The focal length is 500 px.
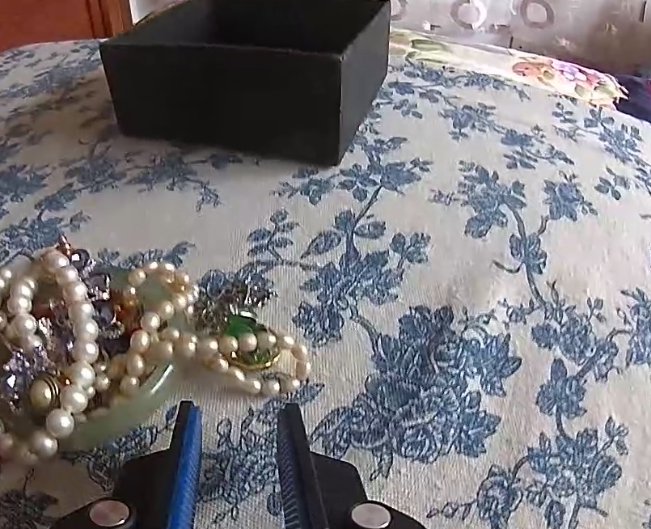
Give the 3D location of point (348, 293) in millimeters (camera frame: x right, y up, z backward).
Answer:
(8, -10, -178)

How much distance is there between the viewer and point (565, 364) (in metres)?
0.160

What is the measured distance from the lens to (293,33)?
31.2 cm

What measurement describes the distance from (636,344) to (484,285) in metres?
0.068

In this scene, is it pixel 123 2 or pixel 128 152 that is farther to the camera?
pixel 123 2

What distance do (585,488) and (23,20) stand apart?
4.322 feet

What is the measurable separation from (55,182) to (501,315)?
0.714 ft

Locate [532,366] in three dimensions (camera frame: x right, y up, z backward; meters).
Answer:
(0.072, -0.033, -0.159)

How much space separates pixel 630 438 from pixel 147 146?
0.260 meters

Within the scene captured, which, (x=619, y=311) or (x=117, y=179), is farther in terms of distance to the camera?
(x=117, y=179)

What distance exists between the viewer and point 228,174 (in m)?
0.232

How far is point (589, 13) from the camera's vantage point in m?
1.648

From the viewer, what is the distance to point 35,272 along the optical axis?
14.7 centimetres

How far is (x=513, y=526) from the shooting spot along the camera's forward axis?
0.387ft

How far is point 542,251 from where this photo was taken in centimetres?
20.1

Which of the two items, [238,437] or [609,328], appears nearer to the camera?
[238,437]

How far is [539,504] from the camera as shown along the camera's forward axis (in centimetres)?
12.2
